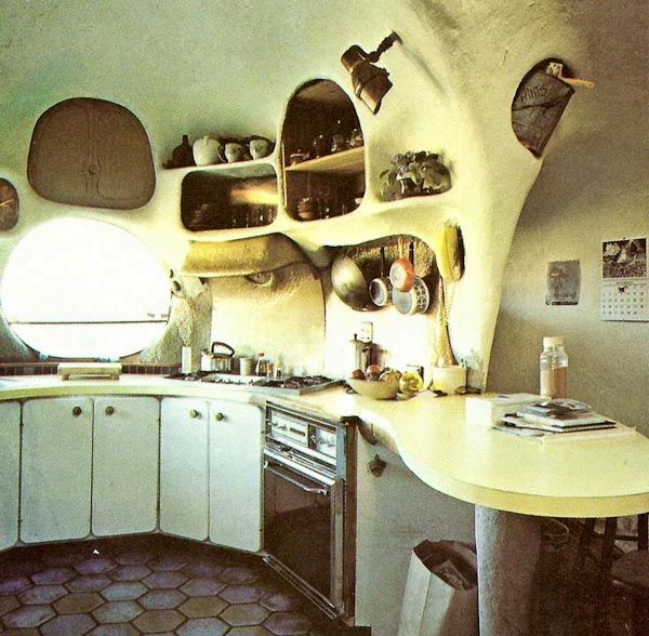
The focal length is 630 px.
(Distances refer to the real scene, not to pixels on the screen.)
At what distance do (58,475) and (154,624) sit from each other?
1.15m

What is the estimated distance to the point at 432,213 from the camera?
2.91m

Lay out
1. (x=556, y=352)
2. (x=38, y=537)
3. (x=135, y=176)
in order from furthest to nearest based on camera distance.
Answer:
1. (x=135, y=176)
2. (x=38, y=537)
3. (x=556, y=352)

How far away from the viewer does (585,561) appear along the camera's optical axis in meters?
2.43

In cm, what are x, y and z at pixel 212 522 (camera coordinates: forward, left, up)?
(344, 61, -112)

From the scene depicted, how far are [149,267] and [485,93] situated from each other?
2700 millimetres

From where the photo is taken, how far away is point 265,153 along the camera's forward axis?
372 centimetres

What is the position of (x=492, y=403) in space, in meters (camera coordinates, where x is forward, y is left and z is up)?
(2.08, -0.55, -0.28)

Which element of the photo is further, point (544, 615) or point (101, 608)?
point (101, 608)

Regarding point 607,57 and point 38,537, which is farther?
point 38,537

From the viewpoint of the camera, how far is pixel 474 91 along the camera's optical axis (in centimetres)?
243

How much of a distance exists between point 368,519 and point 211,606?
3.08 ft

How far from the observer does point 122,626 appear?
2756mm

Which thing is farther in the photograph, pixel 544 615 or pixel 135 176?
pixel 135 176

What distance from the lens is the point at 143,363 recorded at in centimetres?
422

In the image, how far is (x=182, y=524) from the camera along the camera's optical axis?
3.54 m

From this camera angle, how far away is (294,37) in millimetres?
3342

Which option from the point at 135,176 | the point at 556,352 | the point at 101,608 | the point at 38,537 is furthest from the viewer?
the point at 135,176

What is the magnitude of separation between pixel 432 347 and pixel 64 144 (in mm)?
2675

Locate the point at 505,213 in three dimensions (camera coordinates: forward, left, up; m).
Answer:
(2.61, -0.75, 0.43)

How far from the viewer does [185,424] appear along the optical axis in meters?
3.55

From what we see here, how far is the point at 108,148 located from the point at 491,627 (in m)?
3.62

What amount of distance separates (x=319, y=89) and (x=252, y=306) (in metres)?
1.41
